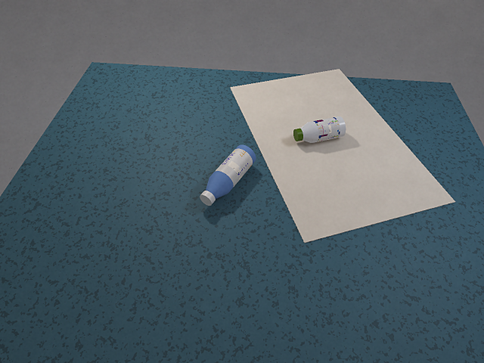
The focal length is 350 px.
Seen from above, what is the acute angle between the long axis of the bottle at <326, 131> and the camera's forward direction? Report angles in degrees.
73 degrees

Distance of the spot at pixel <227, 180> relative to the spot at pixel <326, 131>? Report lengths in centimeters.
28.0 centimetres

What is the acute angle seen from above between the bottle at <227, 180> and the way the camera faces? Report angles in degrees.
31 degrees

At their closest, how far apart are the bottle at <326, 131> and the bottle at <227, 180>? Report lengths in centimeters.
12.0 centimetres

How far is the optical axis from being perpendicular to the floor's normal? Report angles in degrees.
50 degrees

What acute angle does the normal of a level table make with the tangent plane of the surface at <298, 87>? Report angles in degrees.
90 degrees

